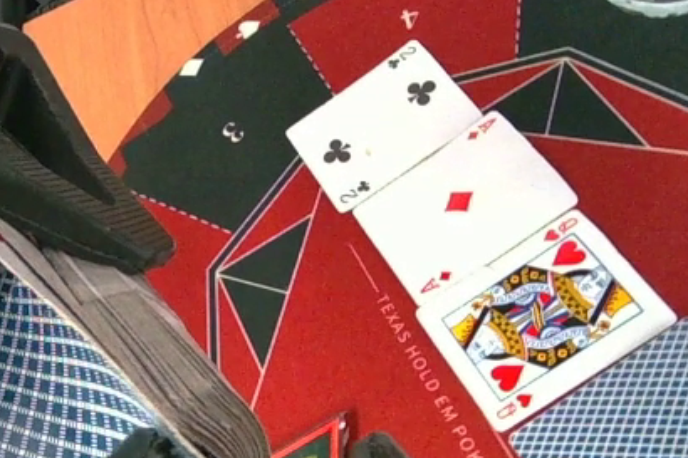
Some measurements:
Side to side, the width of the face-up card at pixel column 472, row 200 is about 6 cm.
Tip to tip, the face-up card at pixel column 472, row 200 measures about 9 cm.
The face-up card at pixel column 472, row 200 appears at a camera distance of 31 cm.
